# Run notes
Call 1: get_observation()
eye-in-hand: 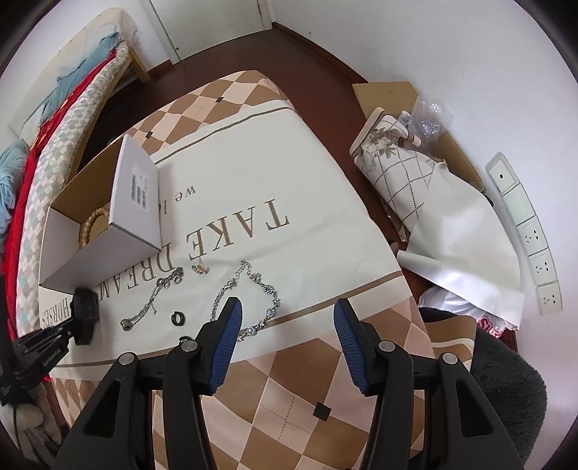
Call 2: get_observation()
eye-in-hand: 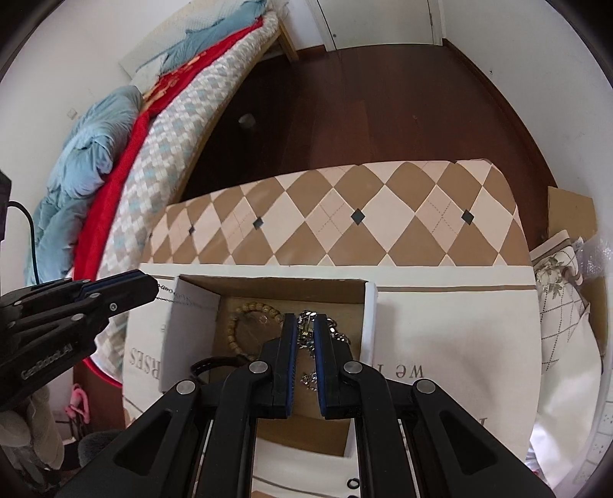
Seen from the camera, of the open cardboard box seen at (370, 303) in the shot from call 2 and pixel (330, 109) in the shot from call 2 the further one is pixel (330, 109) in the shot from call 2.
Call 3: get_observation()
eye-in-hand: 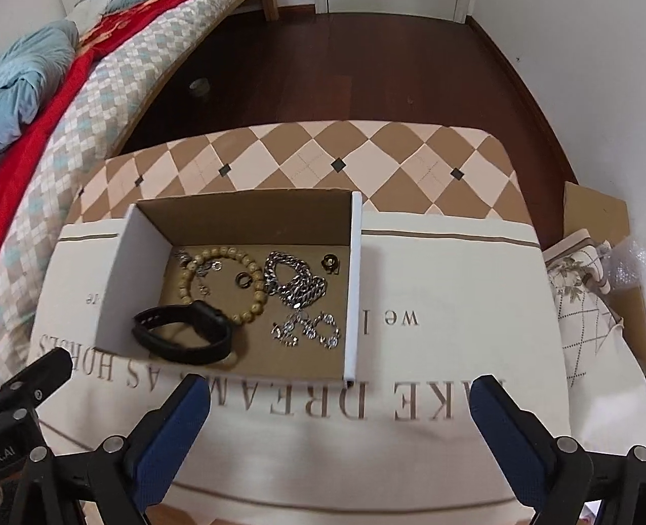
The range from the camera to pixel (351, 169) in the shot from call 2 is 266 millimeters.
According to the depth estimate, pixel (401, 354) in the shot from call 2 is 183 millimeters from the camera.
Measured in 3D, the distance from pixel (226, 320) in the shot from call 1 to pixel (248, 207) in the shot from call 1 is 129 millimeters.
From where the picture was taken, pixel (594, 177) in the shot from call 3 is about 635 millimeters away.
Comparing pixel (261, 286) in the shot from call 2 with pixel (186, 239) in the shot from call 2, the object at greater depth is pixel (186, 239) in the shot from call 2.
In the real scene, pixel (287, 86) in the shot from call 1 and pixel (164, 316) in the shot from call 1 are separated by 1134 millimeters, point to point.
